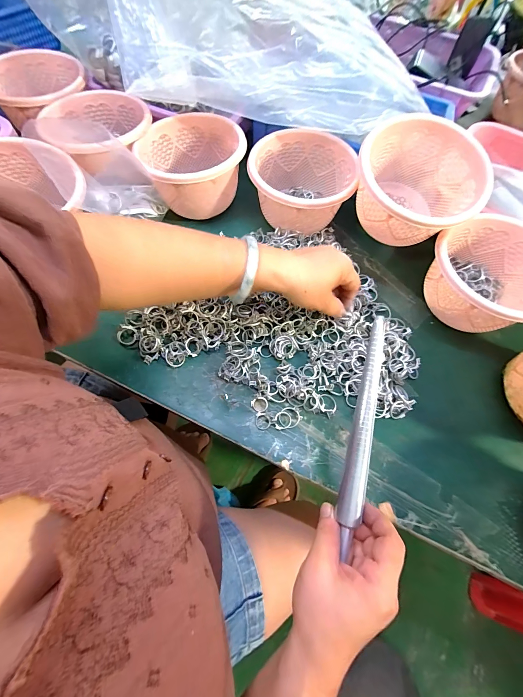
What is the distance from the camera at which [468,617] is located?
2.713ft

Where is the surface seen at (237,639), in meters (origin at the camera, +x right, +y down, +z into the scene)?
(-0.030, 0.371, 0.372)

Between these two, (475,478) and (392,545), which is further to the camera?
(475,478)

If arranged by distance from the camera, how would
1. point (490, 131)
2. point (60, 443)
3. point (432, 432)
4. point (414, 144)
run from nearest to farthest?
1. point (60, 443)
2. point (432, 432)
3. point (414, 144)
4. point (490, 131)

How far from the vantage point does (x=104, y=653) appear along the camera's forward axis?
0.457 ft

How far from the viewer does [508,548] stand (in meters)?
0.29

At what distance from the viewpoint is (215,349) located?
0.36 meters

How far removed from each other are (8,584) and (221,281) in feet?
0.78

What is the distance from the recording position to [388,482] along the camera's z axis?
30.8 centimetres

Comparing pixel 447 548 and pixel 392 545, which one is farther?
pixel 447 548

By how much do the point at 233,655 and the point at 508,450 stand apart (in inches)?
16.35

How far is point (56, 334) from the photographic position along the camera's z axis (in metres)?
0.24

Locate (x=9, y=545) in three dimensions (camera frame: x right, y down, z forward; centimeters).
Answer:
(-11.6, 9.0, 13.4)

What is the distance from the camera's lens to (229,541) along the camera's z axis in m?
0.43

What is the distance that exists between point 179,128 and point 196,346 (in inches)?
13.16

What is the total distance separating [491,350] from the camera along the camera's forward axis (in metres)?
0.38

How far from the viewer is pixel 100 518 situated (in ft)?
0.53

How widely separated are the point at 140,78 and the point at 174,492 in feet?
1.52

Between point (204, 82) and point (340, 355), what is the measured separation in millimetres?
390

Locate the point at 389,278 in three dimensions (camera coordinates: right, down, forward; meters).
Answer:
(0.189, -0.103, 0.429)

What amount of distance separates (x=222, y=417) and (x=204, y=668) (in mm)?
194

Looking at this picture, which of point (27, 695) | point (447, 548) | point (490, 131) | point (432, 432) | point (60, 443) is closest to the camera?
point (27, 695)

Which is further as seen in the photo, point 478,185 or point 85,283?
point 478,185
